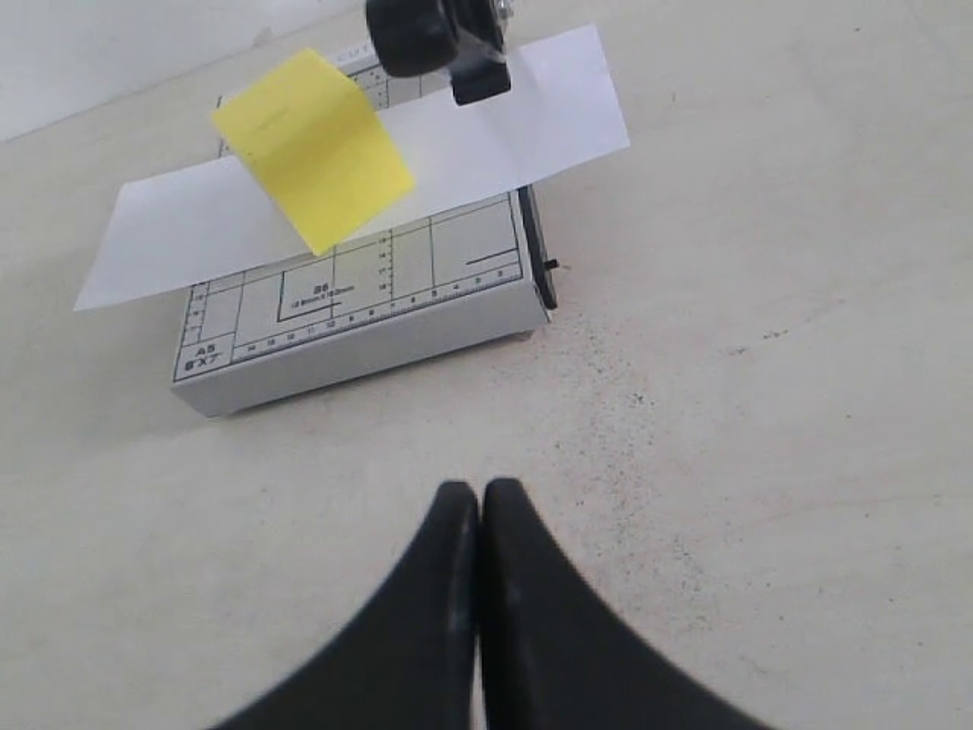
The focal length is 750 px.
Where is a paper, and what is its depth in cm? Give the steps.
Location: (306, 130)
Opposite edges: (265, 77), (369, 217)
Apparent span = sqrt((369 - 265)^2 + (217 - 77)^2) = 174 px
True span: about 8.1 cm
Depth = focal length * true span / apparent span = 750 * 8.1 / 174 = 34.9 cm
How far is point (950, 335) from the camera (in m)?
0.28
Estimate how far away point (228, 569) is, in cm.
32.7
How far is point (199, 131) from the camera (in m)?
0.56
